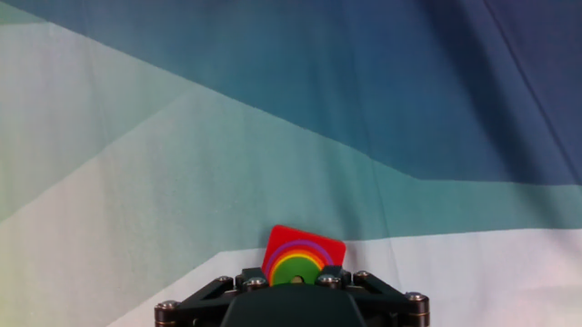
What is the distance between the camera and the spot at 367,24? Report lengths in inches. No need to be exact. -> 13
Say the depth of the spot at 346,157. Report lengths in inches. No need to be exact. -> 13
depth of the spot at 521,120
Report lengths in inches. No need to be exact. -> 13
For this image, determine the depth of the spot at 215,147. Report lengths in inches. No need to be exact. -> 13
From the camera, how far is the spot at 520,286? Report lengths in inches. No need to be exact. -> 12
